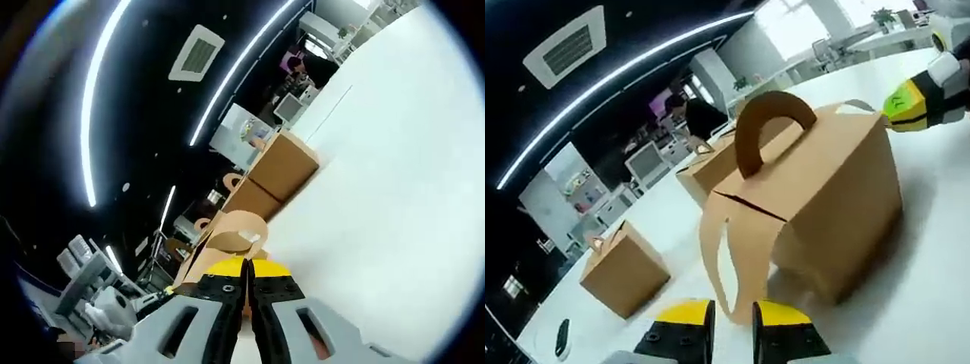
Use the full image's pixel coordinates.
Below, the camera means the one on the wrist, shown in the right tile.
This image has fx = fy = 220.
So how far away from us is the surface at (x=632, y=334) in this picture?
19.9 centimeters
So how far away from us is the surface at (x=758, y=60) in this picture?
528.5 centimeters
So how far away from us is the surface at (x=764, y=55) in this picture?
504.1 centimeters
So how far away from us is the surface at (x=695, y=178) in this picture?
26.4 centimeters
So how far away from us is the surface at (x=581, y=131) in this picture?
421.2 centimeters
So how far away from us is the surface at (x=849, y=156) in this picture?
9.5 centimeters
